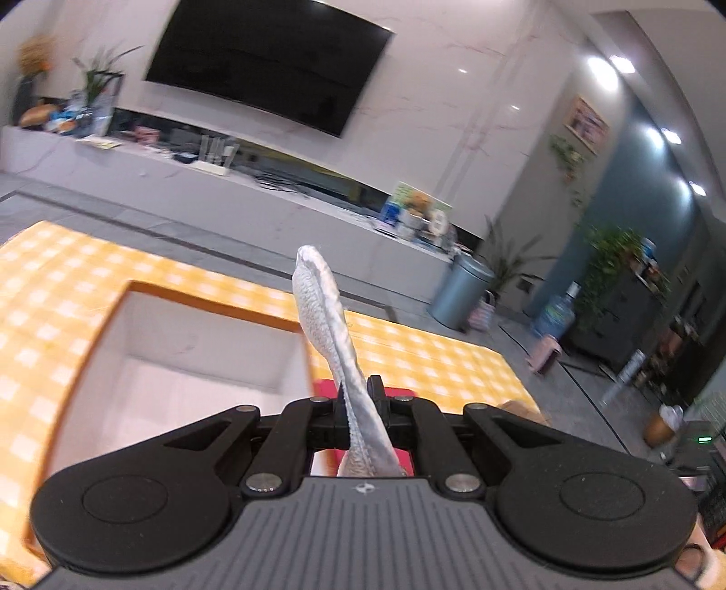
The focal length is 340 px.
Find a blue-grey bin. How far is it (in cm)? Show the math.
Position in the image: (465, 283)
Edges: (440, 322), (478, 262)
Span in the image = √((478 - 440)² + (322 - 262)²) = 71 px
Real span ≈ 41.4 cm
Distance from the camera = focal length · real span / span in the image = 340 · 41.4 / 71 = 198.3 cm
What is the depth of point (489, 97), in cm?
170.2
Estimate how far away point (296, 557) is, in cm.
4.5
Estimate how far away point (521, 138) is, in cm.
187.2
